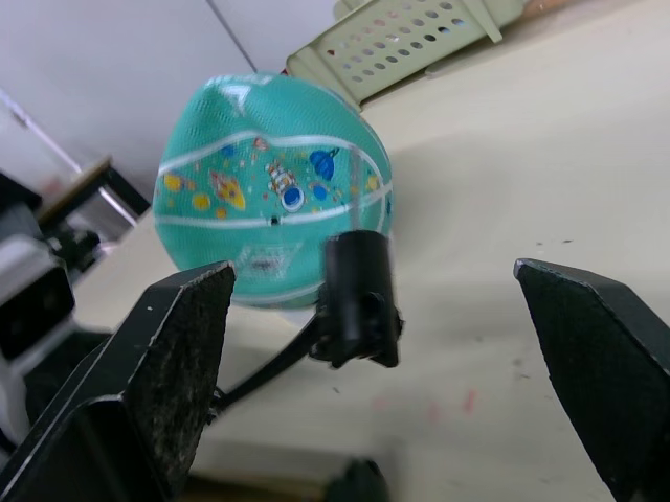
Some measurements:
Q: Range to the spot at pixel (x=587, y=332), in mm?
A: Roughly 74 mm.
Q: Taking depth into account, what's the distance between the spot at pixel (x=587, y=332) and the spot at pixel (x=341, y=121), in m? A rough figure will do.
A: I'd say 0.20 m.
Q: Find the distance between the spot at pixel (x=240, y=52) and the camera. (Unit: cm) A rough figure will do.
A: It's about 103 cm away.
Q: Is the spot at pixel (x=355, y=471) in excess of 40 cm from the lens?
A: No.
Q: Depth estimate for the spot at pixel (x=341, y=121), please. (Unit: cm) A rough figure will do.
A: Maybe 25 cm.
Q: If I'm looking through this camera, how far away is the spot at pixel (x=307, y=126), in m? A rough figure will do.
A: The depth is 0.25 m.
